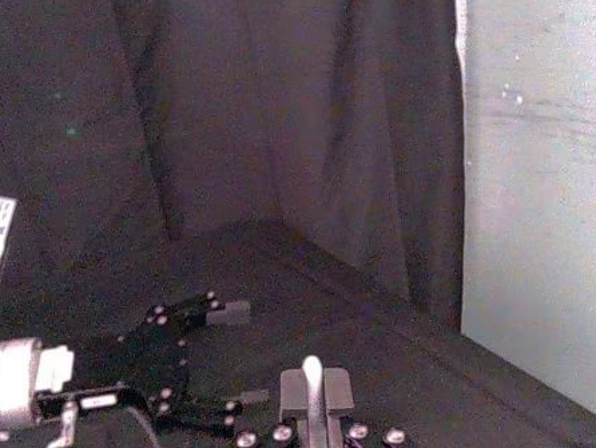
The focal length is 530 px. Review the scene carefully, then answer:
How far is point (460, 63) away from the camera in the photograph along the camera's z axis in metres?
0.805

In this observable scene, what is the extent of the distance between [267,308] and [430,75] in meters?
0.437

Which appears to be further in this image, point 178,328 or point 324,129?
point 324,129

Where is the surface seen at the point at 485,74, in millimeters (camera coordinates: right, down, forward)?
(285, -228, 794)

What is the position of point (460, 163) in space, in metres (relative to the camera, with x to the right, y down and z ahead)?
(0.259, -0.097, 0.847)

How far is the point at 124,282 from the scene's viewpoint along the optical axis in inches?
28.80

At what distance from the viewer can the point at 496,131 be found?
81.1 centimetres

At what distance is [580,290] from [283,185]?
1.544ft

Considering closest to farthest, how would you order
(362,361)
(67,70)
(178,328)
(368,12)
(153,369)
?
1. (153,369)
2. (178,328)
3. (362,361)
4. (67,70)
5. (368,12)

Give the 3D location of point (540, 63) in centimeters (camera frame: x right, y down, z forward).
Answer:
(33.3, -22.1, 71.6)

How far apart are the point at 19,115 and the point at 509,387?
25.75 inches

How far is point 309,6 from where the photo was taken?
2.495 feet

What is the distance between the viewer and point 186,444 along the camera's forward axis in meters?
0.460

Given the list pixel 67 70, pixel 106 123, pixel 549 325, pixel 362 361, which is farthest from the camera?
pixel 549 325

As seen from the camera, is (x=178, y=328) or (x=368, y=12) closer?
(x=178, y=328)

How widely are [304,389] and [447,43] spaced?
2.428ft

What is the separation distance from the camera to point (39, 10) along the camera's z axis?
632 mm

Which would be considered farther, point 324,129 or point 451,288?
point 451,288

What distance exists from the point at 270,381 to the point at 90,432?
0.555 ft

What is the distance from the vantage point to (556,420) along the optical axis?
1.470 feet

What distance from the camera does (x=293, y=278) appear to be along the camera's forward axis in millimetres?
704

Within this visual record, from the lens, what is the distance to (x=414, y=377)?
20.15 inches

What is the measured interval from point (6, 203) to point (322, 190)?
2.135ft
